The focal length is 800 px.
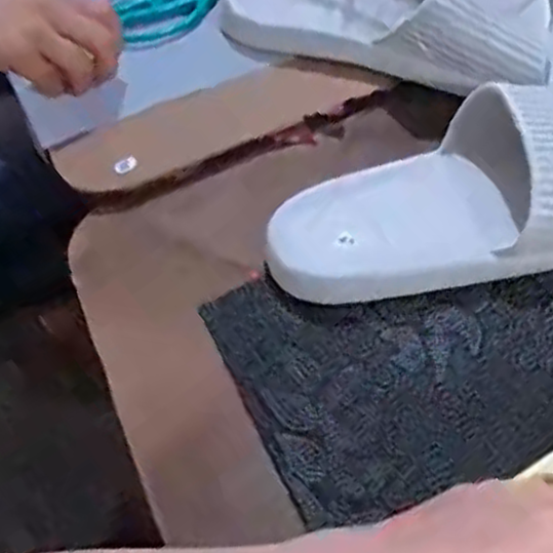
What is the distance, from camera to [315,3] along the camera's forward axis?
1.977ft

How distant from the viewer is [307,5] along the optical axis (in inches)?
23.77

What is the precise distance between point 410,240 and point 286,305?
0.08 metres

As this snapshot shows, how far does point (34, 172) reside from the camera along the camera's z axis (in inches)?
32.17

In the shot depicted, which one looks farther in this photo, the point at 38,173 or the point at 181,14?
the point at 38,173

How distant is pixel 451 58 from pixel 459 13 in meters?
0.03

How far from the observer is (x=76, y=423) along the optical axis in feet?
3.19

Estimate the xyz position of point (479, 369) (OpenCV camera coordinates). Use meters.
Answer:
(0.108, 0.050, 0.423)

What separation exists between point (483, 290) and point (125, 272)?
0.21m

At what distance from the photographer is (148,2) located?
0.62m

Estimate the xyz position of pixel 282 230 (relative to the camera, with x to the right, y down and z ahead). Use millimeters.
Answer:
(4, -27, 471)

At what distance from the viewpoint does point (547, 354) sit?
1.385 ft

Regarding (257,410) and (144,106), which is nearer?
(257,410)

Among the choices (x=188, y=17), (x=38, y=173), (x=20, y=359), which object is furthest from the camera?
(x=20, y=359)

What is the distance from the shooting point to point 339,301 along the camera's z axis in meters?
0.45

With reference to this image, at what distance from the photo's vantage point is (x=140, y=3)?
24.44 inches

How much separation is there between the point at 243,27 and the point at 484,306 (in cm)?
28.6

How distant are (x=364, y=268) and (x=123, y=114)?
0.22m

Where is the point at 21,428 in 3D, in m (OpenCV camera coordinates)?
(-0.288, 0.170, 0.946)

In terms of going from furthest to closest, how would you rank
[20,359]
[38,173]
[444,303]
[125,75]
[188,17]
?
[20,359], [38,173], [188,17], [125,75], [444,303]

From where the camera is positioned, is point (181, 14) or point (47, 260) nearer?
point (181, 14)

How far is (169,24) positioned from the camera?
2.048 ft

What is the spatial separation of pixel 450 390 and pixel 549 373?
0.05 meters
